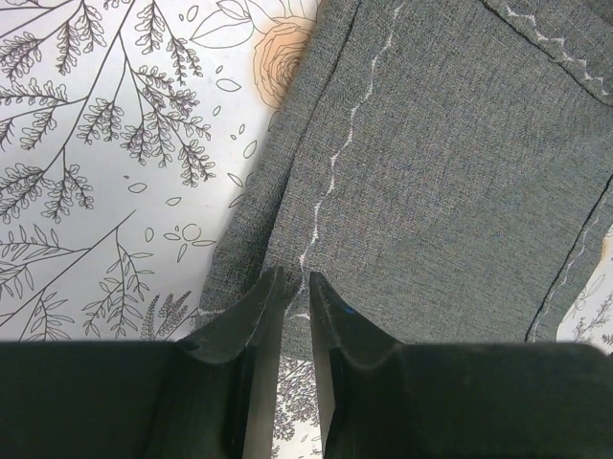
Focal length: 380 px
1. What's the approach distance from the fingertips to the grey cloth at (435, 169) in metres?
around 0.067 m
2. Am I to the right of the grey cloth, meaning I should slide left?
no
